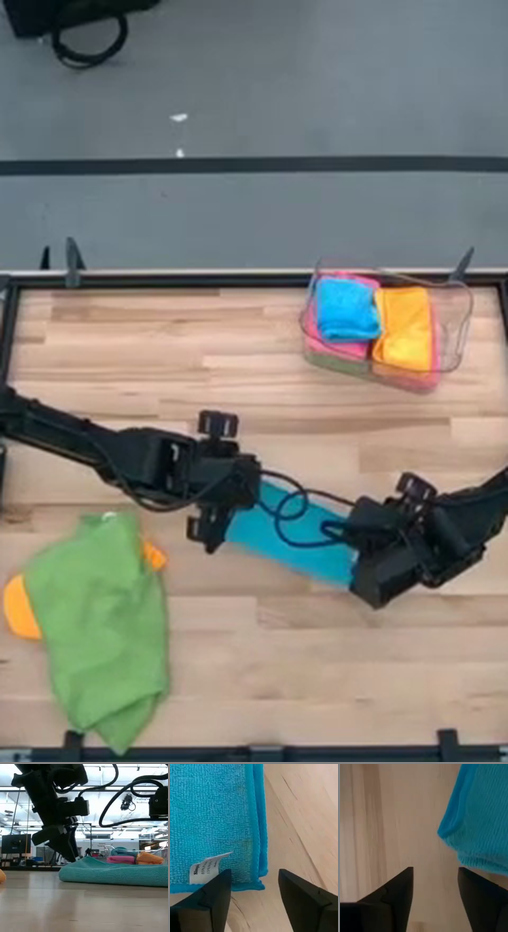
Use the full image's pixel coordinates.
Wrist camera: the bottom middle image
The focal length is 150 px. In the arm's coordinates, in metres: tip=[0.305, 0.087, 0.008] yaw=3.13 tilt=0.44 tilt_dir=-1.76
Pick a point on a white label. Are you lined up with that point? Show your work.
White label: at (207, 869)
Where the gripper would land: (255, 873)
Gap right in the picture ≈ -0.037 m
Gap up in the picture ≈ 0.004 m
Picture right, in the arm's axes = (cos(yaw), sin(yaw)) = (cos(3.13), sin(3.13)) = (-1.000, 0.012)
Picture up, in the arm's axes = (-sin(yaw), cos(yaw)) = (-0.012, -1.000)
Move = gap right × picture right + gap up × picture up = -0.037 × (-1.000, 0.012) + 0.004 × (-0.012, -1.000) = (0.037, -0.004) m
Target = tip + move = (0.305, 0.087) + (0.037, -0.004) = (0.342, 0.083) m
Length of the move = √(0.037² + (-0.004)²) = 0.037 m
Lined up (within 0.02 m)? 0.037 ≥ 0.02, so no
